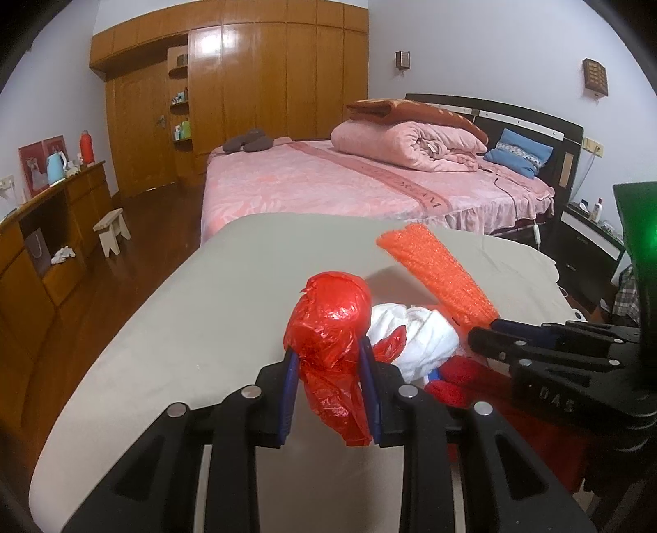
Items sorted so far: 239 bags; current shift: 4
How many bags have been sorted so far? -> 239 bags
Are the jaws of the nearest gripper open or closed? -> Partly open, around a red bag
Would the spot at pixel (213, 156) be farther from the viewpoint than the spot at pixel (332, 228)? -> yep
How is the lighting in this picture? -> The room is evenly and brightly lit, with a shiny reflection on the wooden cabinets.
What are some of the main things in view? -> Table, plastic bags, bed, pillow, blankets, wooden cabinets, stool
Is it more than 0.69 metres from the camera to the spot at pixel (493, 128)? -> yep
In this photo, does the crumpled red plastic bag located at (332, 324) lie less than 0.056 metres from the point the shot was taken from? -> nope
